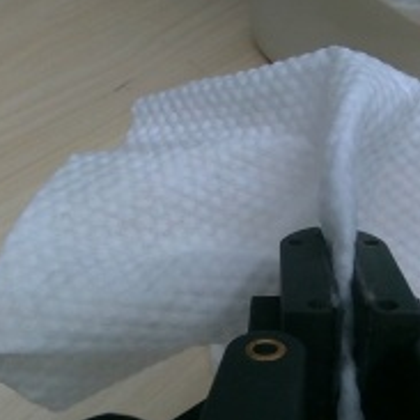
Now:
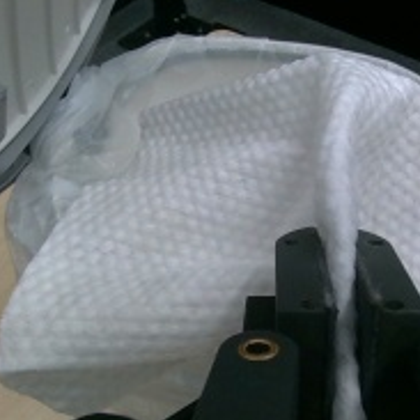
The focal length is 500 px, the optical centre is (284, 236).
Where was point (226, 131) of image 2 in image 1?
moved
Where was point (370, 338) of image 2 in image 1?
on the gripper
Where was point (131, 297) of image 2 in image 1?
moved
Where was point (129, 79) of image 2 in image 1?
out of view
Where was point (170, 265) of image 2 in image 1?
moved
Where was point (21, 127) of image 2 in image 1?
out of view
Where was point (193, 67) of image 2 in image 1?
out of view
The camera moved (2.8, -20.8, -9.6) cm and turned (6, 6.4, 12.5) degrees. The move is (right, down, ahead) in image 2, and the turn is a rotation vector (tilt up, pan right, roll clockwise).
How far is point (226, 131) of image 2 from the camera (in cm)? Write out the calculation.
Same point in image 1: it moved, so can't triangulate
Estimated depth ≈ 16.2 cm
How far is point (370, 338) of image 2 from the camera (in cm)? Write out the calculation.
Same point in image 1: it moves with the camera, so can't triangulate
Estimated depth ≈ 8.0 cm
